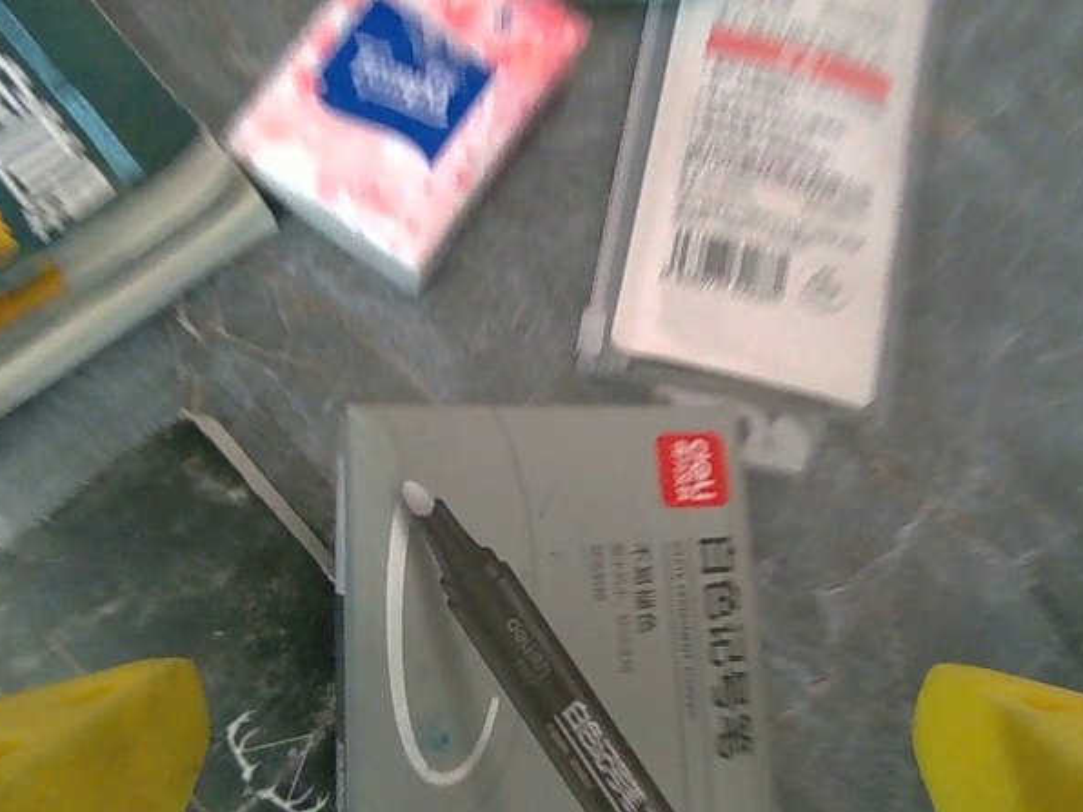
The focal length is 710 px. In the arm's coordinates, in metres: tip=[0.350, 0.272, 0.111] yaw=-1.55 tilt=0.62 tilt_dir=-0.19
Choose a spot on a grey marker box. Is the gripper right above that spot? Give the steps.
Grey marker box: pixel (555, 620)
Going straight down, the gripper lands at: (532, 649)
Gap right in the picture ≈ 0.005 m
Gap up in the picture ≈ 0.004 m
Picture right, in the arm's axes = (cos(yaw), sin(yaw)) = (cos(-1.55), sin(-1.55)) = (0.021, -1.000)
Picture up, in the arm's axes = (-sin(yaw), cos(yaw)) = (1.000, 0.021)
Move = gap right × picture right + gap up × picture up = 0.005 × (0.021, -1.000) + 0.004 × (1.000, 0.021) = (0.004, -0.005) m
Target = tip + move = (0.350, 0.272) + (0.004, -0.005) = (0.354, 0.267) m
Length of the move = √(0.004² + (-0.005)²) = 0.006 m
Lined up (within 0.02 m)? 0.006 < 0.02, so yes
